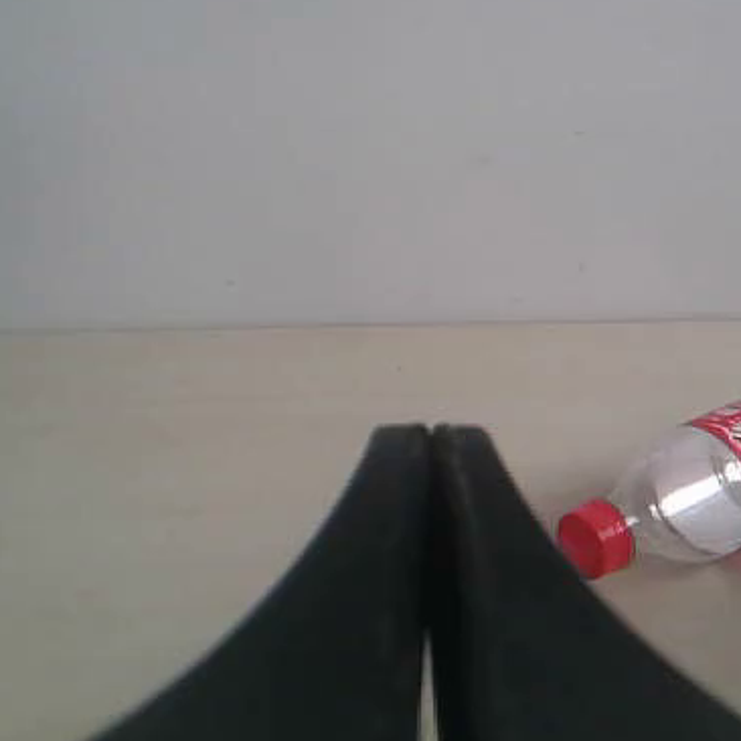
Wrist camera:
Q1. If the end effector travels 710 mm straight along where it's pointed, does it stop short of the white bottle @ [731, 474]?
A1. No

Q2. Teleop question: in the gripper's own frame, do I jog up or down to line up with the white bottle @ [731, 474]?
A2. Down

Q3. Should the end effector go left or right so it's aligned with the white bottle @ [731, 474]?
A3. Right

